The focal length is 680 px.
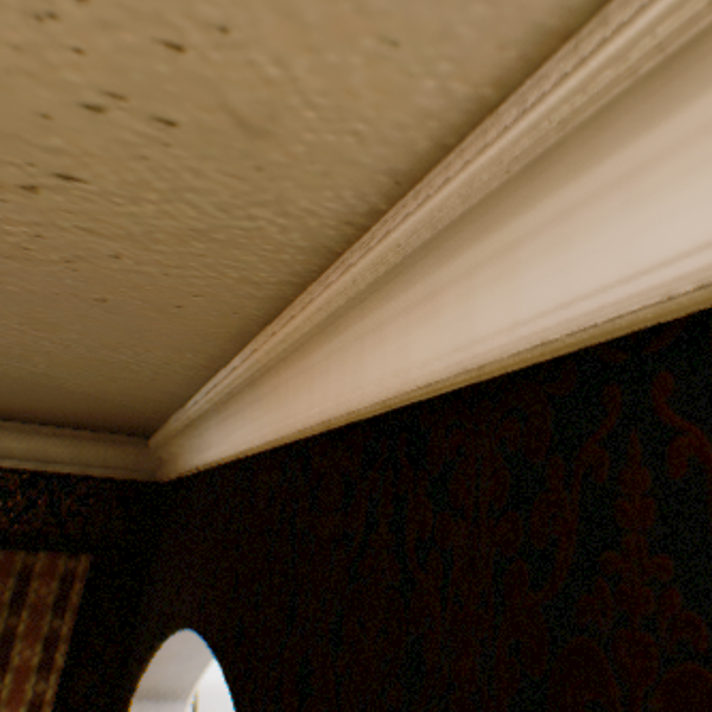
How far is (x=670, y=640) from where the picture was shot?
1.57ft

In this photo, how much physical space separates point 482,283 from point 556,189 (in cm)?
17

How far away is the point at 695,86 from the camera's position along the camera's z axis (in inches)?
17.2

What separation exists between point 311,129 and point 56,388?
215 centimetres

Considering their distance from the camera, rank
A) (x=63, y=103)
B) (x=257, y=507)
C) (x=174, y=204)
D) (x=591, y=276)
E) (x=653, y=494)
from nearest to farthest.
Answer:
1. (x=653, y=494)
2. (x=591, y=276)
3. (x=63, y=103)
4. (x=174, y=204)
5. (x=257, y=507)

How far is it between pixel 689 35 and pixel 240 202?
2.07 feet

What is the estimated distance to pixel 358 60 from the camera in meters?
0.60

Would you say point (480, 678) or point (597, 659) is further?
point (480, 678)

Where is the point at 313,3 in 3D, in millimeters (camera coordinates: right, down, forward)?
(-31, -285, 545)

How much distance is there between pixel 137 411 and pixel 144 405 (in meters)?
0.21

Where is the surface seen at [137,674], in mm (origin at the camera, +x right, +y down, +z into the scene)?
(-895, 1365, 3339)

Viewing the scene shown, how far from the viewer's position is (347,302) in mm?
1095

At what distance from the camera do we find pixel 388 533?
1.00 metres

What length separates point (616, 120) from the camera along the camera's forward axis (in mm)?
512

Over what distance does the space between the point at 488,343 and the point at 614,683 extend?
0.35 m

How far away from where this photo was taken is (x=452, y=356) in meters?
0.82

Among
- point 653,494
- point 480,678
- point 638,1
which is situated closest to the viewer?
point 638,1

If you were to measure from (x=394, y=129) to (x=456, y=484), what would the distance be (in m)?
0.42

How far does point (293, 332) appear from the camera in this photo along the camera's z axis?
4.43 ft

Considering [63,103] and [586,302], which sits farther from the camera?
[63,103]

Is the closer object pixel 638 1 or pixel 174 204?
pixel 638 1

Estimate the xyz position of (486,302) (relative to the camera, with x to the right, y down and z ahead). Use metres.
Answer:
(0.15, -0.06, 0.74)

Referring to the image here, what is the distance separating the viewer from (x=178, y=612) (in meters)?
2.61
